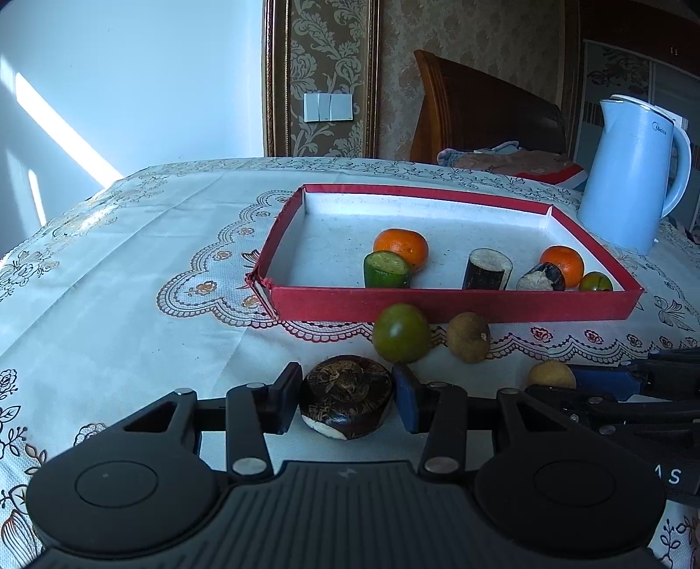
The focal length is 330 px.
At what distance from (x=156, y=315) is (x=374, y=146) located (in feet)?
3.377

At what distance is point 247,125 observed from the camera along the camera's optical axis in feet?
2.681

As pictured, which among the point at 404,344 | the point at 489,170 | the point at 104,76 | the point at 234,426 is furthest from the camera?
the point at 489,170

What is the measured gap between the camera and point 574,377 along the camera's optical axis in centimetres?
14.6

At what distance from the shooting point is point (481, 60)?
124.2 cm

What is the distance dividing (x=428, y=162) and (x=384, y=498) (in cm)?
129.6

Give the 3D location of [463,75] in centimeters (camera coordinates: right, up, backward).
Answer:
(50.9, 94.3, -113.7)

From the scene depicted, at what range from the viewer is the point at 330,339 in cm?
20.2

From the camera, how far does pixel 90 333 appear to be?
0.615ft

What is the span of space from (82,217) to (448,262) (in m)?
0.531

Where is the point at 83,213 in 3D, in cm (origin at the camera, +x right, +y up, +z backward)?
(-44.1, 13.1, -40.7)

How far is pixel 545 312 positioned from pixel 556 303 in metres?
0.012

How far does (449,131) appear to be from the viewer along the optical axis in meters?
1.123

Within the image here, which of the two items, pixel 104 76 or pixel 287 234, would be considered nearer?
pixel 287 234

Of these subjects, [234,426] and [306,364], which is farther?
[306,364]

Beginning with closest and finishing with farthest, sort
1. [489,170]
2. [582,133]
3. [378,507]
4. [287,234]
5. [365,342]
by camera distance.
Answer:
1. [378,507]
2. [365,342]
3. [287,234]
4. [489,170]
5. [582,133]

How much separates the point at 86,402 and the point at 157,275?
0.460 feet

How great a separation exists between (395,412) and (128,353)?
0.169m

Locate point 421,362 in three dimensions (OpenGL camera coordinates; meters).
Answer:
(0.044, -0.042, -0.187)

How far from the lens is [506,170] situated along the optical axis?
1014mm

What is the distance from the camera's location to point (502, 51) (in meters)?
1.304

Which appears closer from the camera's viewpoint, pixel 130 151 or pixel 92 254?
pixel 92 254

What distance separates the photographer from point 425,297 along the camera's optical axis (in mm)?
193
